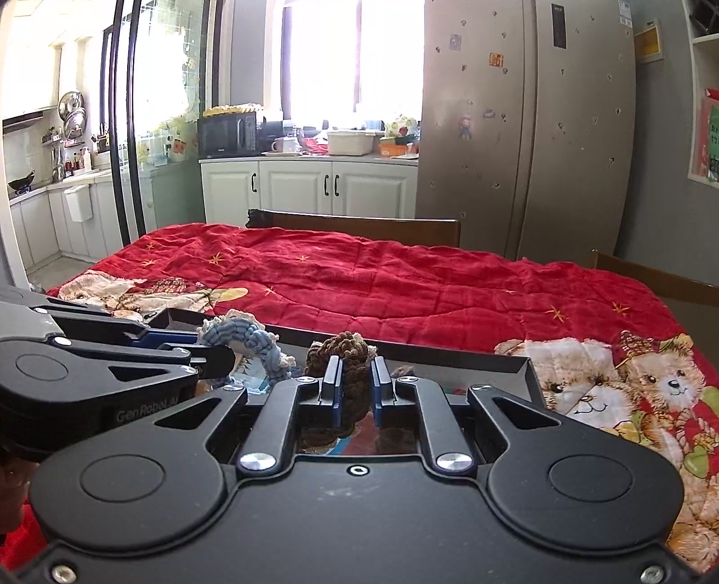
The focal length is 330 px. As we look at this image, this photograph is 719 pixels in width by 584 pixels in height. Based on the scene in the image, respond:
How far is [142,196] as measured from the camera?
64.30 inches

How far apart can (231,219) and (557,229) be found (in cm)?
180.0

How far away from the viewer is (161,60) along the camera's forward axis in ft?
4.899

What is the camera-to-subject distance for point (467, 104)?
42.77 inches

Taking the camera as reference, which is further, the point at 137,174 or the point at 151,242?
the point at 137,174

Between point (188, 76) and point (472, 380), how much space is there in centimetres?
241.6

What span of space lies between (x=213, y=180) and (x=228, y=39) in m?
1.100

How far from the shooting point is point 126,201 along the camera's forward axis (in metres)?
1.531

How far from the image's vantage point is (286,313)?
0.352 metres

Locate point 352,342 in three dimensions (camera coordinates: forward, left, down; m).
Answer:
(0.144, 0.002, 0.026)

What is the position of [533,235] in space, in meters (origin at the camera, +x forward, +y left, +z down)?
(1.214, -0.711, -0.191)

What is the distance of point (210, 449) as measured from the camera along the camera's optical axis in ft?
0.192

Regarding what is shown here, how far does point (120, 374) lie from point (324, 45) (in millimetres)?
2398

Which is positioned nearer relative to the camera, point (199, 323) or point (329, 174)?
point (199, 323)

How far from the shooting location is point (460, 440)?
0.063 metres

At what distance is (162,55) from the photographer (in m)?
1.485

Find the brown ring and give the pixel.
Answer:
(344, 360)

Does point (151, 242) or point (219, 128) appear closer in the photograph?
point (151, 242)
